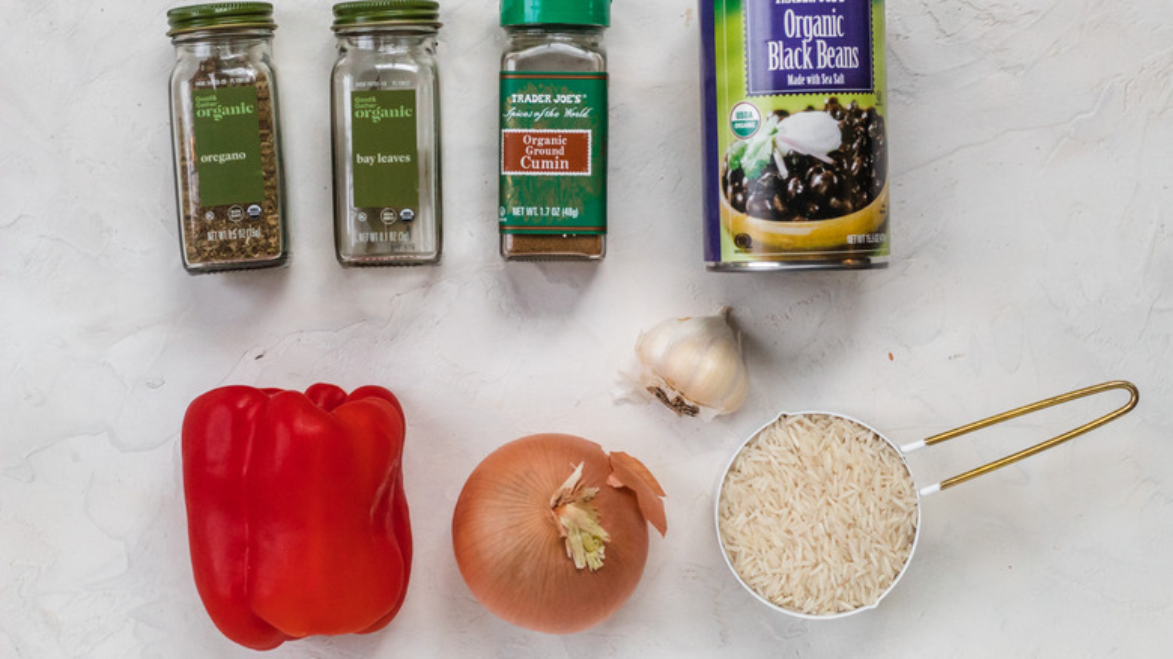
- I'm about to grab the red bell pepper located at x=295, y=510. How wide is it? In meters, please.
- around 0.084 meters
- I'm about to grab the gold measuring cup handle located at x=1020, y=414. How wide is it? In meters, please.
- around 0.019 meters
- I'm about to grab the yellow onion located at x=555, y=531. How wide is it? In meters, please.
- around 0.079 meters
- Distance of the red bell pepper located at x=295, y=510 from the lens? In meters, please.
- around 0.563 meters
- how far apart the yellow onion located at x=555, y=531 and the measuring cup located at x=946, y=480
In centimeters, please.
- around 15.9 centimeters
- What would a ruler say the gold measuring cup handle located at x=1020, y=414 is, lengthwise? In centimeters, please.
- around 9.9 centimeters
